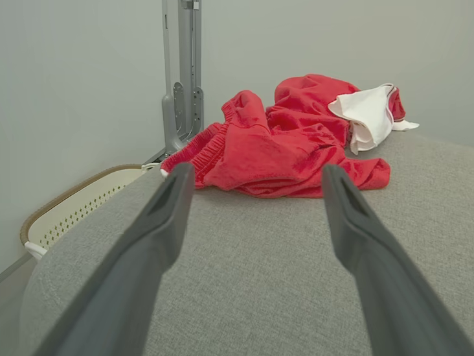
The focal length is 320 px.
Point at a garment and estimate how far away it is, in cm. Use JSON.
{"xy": [370, 107], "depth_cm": 43.0}
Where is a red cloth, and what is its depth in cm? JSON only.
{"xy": [261, 154], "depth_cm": 30.4}
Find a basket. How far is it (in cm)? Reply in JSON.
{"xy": [65, 211], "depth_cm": 64.0}
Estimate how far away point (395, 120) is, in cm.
52.6
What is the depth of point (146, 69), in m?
0.82
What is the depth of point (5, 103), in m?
0.49
